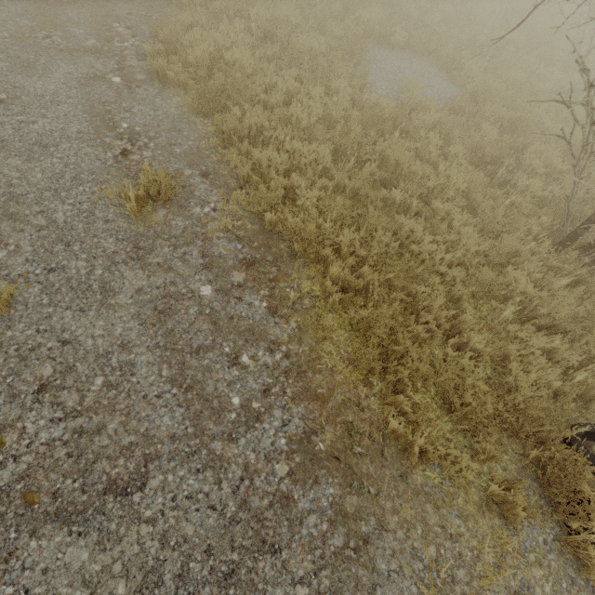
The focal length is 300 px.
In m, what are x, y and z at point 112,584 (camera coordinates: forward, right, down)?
(2.36, -1.47, 2.28)

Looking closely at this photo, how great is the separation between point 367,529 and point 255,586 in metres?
1.08

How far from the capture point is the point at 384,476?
10.1 feet

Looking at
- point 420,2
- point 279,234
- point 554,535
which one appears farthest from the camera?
point 420,2

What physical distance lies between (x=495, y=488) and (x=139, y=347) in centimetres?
396

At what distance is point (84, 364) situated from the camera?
3141 millimetres

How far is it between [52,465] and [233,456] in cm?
160

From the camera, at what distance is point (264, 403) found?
10.8 feet

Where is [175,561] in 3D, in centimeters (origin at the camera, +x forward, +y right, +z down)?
(250, -103, 221)

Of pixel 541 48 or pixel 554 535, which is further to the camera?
pixel 541 48

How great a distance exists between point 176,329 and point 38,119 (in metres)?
4.42

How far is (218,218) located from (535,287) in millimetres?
5088

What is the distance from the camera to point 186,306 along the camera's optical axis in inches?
144

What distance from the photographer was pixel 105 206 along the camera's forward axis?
418 centimetres

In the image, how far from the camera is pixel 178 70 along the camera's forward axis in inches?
234

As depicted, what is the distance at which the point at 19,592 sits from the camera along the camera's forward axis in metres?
2.27

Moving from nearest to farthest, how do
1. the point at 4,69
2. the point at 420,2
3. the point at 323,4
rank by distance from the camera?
the point at 4,69
the point at 323,4
the point at 420,2

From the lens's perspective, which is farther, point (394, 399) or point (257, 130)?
point (257, 130)

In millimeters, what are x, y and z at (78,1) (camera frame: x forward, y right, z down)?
(6852, -5042, -6819)

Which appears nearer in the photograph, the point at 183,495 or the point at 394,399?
the point at 183,495

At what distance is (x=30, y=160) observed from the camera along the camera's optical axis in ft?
14.3

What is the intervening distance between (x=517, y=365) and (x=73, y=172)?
6.53 meters

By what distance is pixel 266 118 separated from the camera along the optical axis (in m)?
5.47
